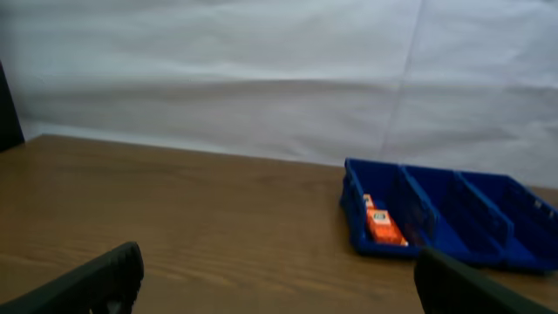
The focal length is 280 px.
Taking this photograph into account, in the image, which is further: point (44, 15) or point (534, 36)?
point (44, 15)

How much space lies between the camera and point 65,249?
0.367 metres

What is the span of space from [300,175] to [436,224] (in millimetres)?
281

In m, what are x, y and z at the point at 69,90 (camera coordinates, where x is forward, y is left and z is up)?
(0.626, 0.455, 0.151)

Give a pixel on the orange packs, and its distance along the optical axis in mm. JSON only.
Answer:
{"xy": [382, 223], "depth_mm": 420}

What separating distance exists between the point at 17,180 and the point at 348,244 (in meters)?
0.574

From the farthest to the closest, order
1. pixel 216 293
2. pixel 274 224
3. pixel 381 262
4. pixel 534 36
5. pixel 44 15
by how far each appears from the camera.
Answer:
pixel 44 15
pixel 534 36
pixel 274 224
pixel 381 262
pixel 216 293

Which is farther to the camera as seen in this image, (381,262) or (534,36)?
(534,36)

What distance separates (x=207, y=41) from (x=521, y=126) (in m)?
0.660

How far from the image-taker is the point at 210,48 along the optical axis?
1.832ft

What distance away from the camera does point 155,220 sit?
0.433m

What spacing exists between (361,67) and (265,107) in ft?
0.675

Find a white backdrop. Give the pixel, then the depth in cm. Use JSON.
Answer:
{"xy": [261, 78], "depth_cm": 57.3}

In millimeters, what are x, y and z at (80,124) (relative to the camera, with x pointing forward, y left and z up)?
(659, 452, 79)

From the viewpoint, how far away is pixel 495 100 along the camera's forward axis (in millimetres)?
554

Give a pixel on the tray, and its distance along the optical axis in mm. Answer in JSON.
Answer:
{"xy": [453, 217], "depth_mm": 469}

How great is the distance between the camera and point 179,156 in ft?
2.061

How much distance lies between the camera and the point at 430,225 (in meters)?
0.380

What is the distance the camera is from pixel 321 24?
522 mm

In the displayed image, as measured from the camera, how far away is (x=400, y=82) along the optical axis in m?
0.551
